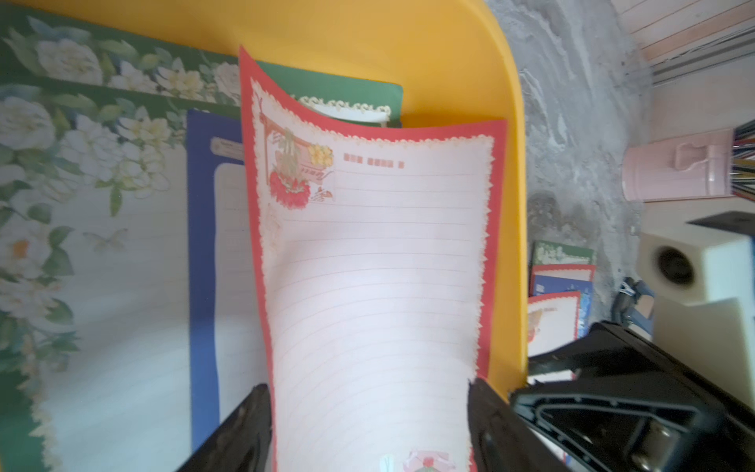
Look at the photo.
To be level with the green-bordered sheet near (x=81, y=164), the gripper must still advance 3.5 cm.
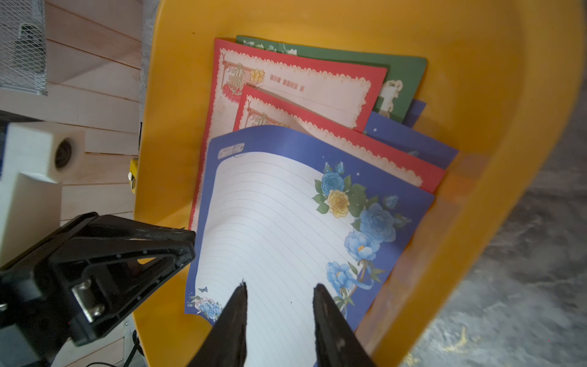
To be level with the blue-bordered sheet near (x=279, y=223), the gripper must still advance 7.3 cm.
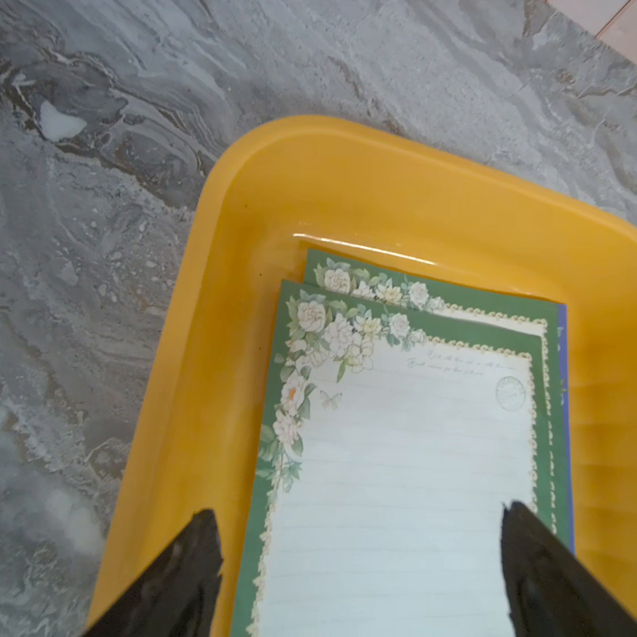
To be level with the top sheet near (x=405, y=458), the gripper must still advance 8.1 cm.
